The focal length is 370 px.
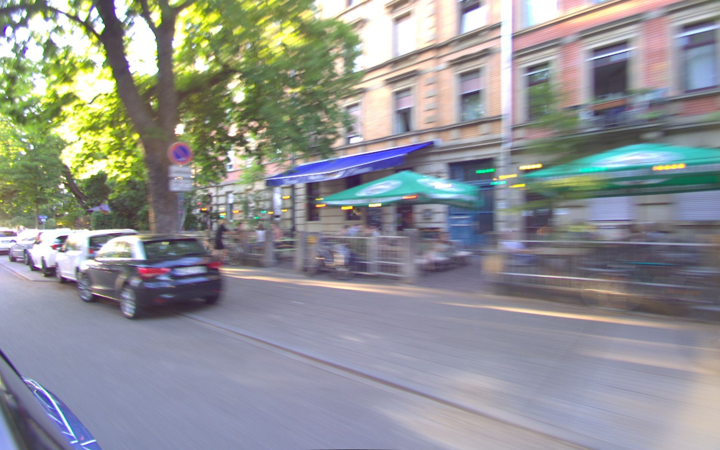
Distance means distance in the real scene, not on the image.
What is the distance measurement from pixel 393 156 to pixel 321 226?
6.93 meters

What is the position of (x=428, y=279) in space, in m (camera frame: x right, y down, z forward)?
(1.81, 1.35, 9.23)

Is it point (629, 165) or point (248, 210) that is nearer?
point (629, 165)

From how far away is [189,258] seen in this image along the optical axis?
667cm

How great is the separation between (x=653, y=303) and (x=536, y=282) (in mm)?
2547

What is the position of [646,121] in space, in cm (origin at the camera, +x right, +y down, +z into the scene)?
(828, -281, 1061)

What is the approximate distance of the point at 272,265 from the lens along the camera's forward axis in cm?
1244

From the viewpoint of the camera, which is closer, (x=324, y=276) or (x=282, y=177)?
(x=324, y=276)

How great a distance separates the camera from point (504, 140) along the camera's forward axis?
14.0 meters

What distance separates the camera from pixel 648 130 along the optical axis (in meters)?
11.0

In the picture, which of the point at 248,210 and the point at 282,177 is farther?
the point at 248,210

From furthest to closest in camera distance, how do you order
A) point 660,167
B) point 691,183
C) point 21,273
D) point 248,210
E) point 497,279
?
point 248,210 > point 21,273 > point 691,183 > point 497,279 > point 660,167

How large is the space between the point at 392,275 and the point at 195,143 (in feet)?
36.7

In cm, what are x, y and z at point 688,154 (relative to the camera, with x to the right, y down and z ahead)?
(621, -125, 696)

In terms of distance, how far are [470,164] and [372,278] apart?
26.5 ft

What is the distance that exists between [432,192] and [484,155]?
21.4ft

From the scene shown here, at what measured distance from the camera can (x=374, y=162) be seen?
14790 millimetres

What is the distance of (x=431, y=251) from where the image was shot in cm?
1037

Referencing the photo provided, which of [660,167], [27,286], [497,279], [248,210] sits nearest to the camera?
[660,167]

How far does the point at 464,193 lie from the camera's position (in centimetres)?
1048

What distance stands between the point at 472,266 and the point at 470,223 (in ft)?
13.8

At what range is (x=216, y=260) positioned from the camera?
23.5ft

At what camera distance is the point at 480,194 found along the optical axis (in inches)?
459
